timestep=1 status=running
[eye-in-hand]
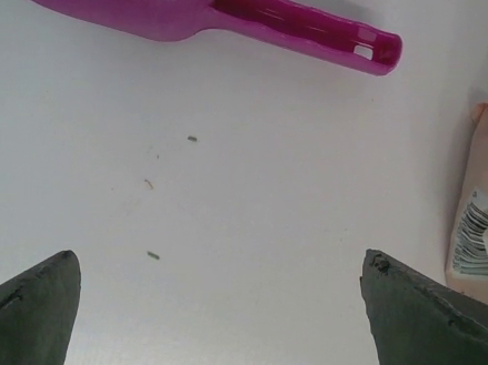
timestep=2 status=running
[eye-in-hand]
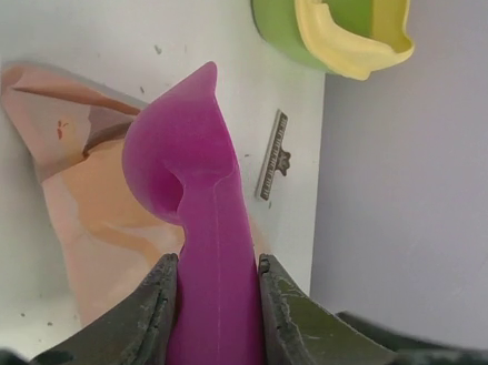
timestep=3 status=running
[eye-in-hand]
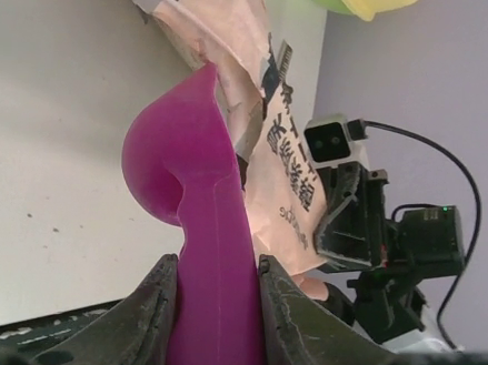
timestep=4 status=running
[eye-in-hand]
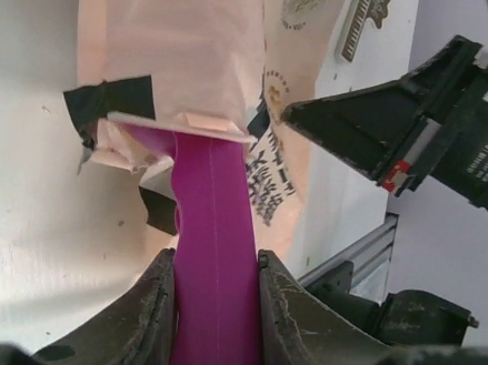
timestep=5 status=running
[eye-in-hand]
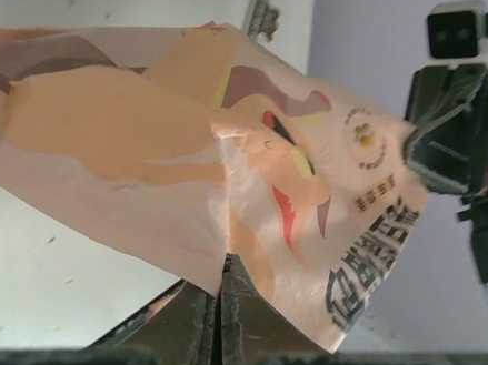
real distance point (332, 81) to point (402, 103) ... 120 millimetres
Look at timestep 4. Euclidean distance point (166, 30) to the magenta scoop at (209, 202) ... 62 millimetres
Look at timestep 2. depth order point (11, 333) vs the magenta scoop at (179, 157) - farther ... Point (11, 333)
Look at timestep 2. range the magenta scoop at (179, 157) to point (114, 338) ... 104 millimetres
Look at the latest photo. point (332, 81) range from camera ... 818 millimetres
